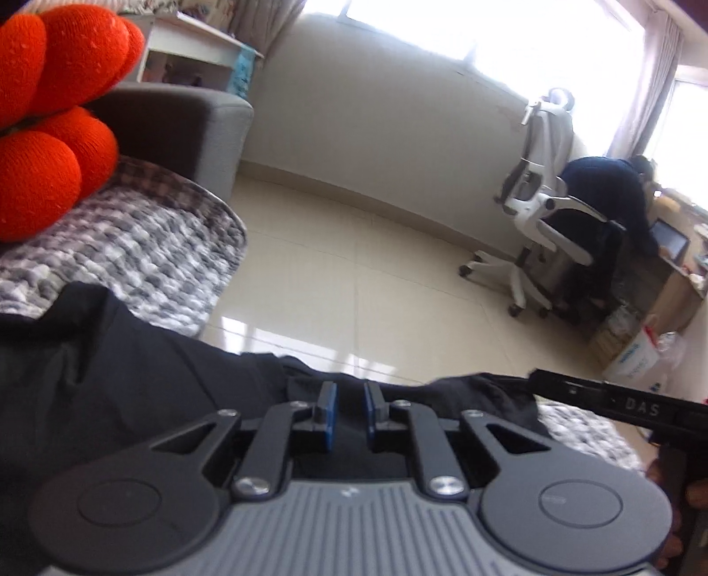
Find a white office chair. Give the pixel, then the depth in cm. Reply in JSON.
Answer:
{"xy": [544, 208], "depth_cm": 118.5}

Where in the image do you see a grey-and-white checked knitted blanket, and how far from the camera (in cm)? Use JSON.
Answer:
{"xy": [146, 248], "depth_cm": 29.2}

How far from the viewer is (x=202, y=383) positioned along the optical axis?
0.159 m

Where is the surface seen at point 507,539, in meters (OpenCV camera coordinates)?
(0.026, 0.038, 0.041)

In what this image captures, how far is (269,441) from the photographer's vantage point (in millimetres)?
76

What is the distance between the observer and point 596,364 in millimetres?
1393

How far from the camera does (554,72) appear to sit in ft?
4.376

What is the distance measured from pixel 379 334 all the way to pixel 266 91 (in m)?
1.472

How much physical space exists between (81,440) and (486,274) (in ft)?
5.758

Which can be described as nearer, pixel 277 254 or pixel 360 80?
pixel 277 254

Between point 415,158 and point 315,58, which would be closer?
point 315,58

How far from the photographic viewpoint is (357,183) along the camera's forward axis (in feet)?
5.915

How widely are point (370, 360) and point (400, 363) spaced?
3.59 inches

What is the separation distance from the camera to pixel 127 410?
114 millimetres

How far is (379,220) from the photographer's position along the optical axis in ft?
6.035

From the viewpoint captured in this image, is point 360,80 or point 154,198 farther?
point 360,80

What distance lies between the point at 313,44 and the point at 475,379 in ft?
6.147

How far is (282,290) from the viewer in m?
0.997

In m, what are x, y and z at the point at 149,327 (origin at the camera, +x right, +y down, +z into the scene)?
(-0.118, 0.009, 0.173)
